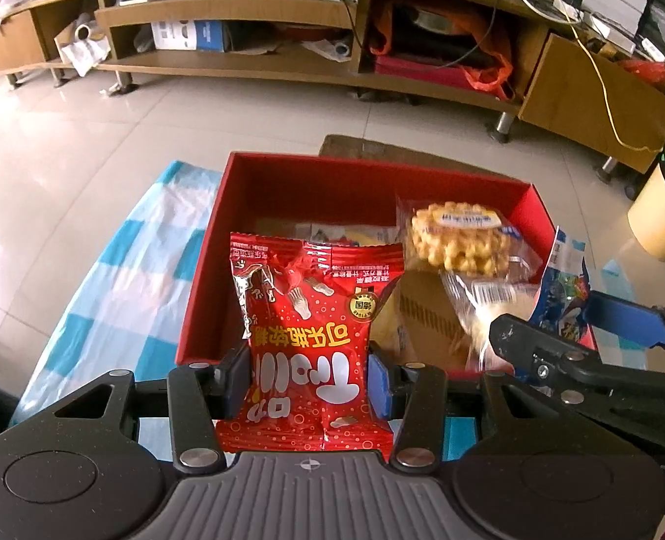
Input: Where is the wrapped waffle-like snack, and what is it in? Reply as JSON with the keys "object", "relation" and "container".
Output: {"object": "wrapped waffle-like snack", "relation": "in", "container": "red box"}
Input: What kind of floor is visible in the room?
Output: Pale, shiny tiles
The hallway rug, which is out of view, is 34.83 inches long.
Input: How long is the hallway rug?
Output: 34.83 inches
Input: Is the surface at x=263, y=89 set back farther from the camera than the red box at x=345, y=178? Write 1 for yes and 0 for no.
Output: 1
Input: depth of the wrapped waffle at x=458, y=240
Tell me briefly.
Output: 260 mm from the camera.
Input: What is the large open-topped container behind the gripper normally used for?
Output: Holding or storing things
